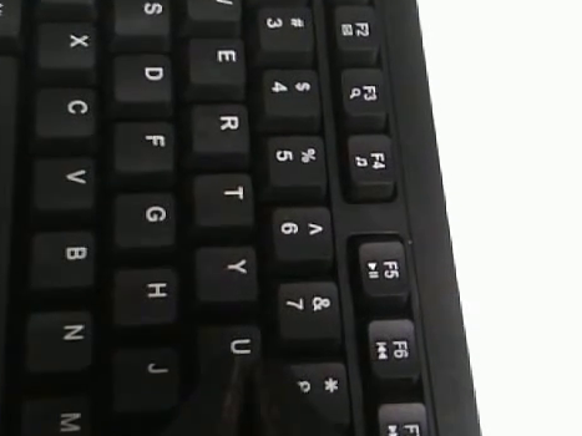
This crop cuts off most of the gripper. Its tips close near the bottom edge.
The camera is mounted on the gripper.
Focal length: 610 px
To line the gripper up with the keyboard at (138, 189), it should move 26 mm to the left and 37 mm up.
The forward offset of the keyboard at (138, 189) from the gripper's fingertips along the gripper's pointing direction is 47 mm.
